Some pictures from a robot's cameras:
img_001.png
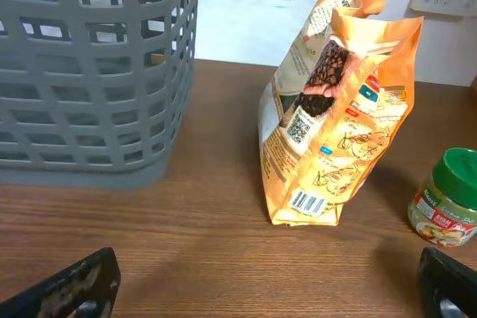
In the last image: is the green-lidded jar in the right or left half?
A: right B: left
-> A
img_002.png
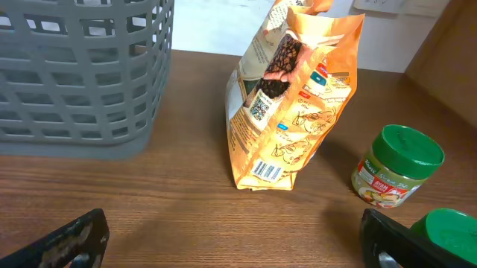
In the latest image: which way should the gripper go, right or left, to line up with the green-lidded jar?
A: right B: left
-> A
